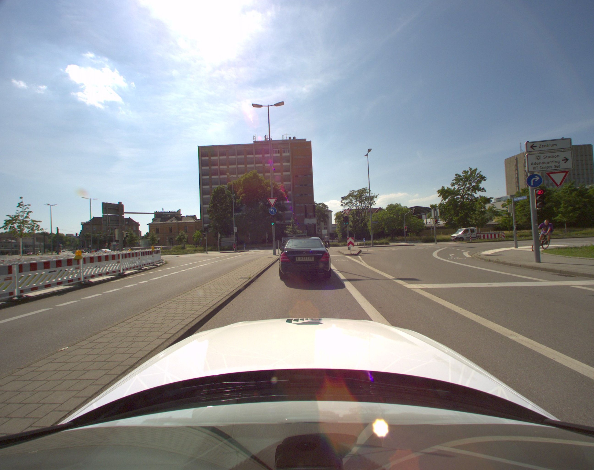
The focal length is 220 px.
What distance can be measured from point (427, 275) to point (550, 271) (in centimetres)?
464

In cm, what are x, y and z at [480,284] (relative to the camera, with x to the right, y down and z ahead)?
(528, 148, 653)

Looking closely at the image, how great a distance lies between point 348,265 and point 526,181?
329 inches

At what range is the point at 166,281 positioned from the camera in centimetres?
871

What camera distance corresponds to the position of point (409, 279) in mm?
7560

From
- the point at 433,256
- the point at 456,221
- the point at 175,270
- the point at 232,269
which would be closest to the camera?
the point at 232,269

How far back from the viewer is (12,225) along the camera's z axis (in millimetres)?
17708

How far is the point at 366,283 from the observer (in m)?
6.98

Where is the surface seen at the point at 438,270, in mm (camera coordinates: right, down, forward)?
(5563, 1494, 9034)

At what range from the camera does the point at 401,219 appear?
44.8 metres

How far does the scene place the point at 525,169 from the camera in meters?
9.63

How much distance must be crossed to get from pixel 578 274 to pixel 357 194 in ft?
223

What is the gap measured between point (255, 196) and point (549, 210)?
67.6 metres

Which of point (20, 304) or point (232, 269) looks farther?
point (232, 269)

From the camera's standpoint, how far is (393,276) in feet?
26.8

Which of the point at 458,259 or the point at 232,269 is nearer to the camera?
the point at 232,269

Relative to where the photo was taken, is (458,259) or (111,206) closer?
(458,259)

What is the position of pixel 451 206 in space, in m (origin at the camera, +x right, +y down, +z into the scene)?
(32.36, -5.72, 47.73)

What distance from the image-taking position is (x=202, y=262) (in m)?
16.0

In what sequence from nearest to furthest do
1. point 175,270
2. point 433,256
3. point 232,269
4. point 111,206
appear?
point 232,269 → point 175,270 → point 433,256 → point 111,206

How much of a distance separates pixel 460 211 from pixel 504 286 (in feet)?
167

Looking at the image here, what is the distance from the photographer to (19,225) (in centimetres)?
1799

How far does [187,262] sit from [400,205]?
4577cm
